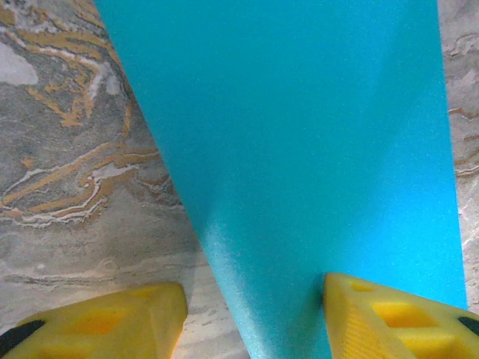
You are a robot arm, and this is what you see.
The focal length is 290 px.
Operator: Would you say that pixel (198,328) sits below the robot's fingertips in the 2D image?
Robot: yes
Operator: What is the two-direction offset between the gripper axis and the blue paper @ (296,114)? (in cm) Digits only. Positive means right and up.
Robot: 1.4, 5.3
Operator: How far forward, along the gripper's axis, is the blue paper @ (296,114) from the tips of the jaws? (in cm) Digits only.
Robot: 1.5
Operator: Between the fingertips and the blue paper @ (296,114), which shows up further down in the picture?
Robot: the fingertips
